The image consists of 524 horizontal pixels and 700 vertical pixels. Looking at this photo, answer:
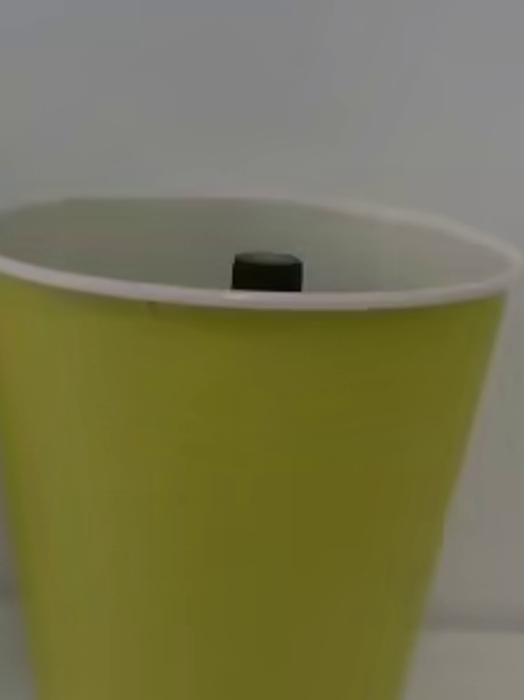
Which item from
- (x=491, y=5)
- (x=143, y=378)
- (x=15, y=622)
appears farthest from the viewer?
(x=15, y=622)

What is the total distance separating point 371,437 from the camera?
284mm

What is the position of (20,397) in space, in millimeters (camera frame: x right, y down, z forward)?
(-78, 16, 301)

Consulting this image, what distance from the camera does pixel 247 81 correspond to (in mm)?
429

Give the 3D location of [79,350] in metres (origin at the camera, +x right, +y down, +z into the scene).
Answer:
(-0.053, 0.001, 0.274)

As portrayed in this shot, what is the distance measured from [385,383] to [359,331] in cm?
2.1

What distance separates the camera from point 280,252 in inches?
17.02

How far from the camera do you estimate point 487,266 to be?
1.173 ft

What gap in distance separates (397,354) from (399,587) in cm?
9.8

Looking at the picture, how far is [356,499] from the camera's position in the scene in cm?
29.3

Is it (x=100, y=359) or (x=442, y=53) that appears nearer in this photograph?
(x=100, y=359)

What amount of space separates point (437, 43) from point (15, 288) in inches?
9.38

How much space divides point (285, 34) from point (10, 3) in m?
0.12

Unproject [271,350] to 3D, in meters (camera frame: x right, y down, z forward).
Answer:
(0.003, 0.001, 0.262)

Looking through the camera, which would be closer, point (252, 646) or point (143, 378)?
point (143, 378)

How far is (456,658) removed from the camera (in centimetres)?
48.4

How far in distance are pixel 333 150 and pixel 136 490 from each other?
21.4cm

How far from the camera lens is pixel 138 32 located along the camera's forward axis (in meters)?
0.42

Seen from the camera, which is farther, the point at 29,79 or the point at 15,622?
the point at 15,622

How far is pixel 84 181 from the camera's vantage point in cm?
44.2

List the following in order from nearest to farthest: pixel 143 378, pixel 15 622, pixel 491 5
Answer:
pixel 143 378 → pixel 491 5 → pixel 15 622

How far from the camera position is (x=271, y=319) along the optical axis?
0.26 m

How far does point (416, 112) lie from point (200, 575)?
242mm
